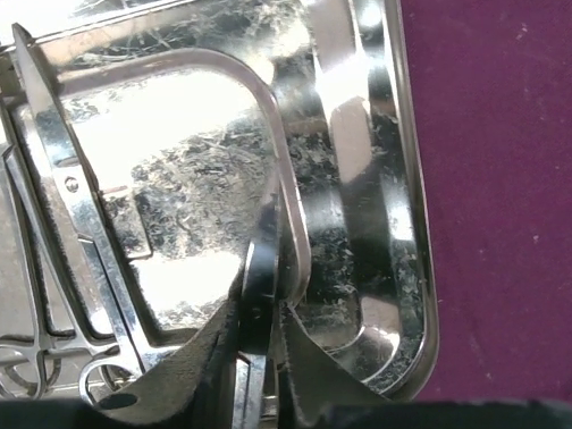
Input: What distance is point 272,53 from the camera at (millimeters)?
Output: 127mm.
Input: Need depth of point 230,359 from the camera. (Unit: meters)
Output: 0.108m.
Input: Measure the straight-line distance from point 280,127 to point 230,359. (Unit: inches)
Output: 2.6in.
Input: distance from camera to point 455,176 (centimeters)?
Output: 13.2cm.
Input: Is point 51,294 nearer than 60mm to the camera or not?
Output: No.
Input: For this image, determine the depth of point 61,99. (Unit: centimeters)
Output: 13.5cm.
